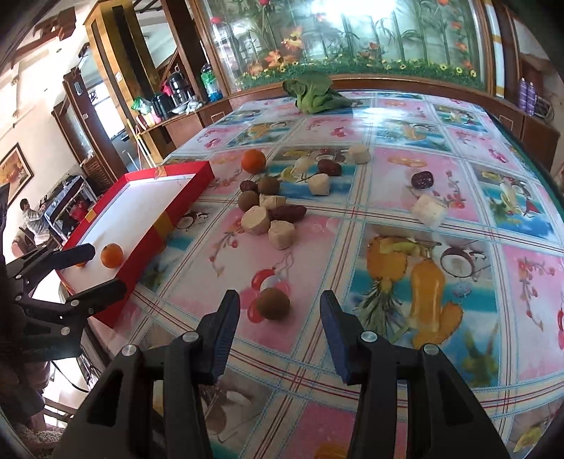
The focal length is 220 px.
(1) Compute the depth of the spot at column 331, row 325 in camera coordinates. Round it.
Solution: 9 centimeters
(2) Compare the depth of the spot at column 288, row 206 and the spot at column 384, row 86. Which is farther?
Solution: the spot at column 384, row 86
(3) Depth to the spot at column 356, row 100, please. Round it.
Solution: 43 centimeters
